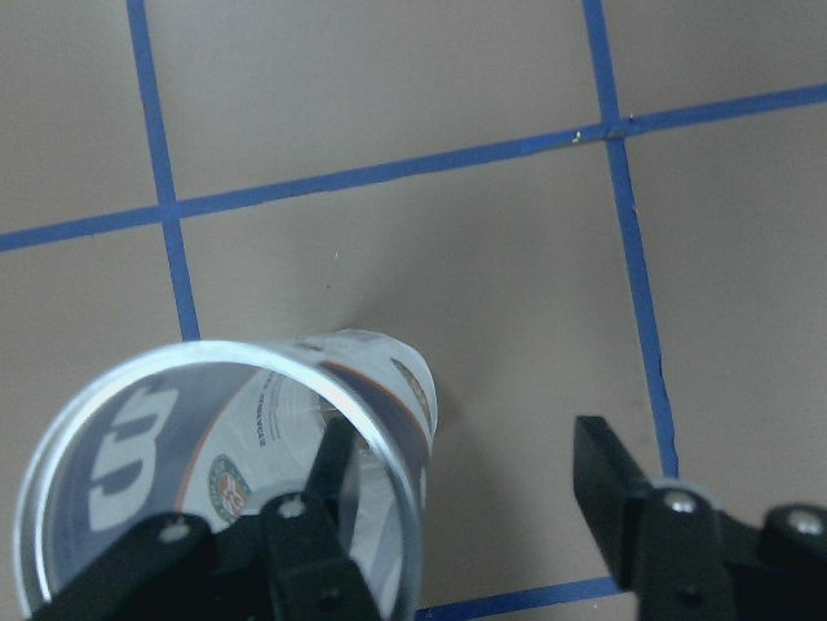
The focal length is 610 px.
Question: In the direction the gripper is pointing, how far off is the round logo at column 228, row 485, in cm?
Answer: 3.6 cm.

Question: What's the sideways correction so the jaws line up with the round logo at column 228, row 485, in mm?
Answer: Left by 78 mm.

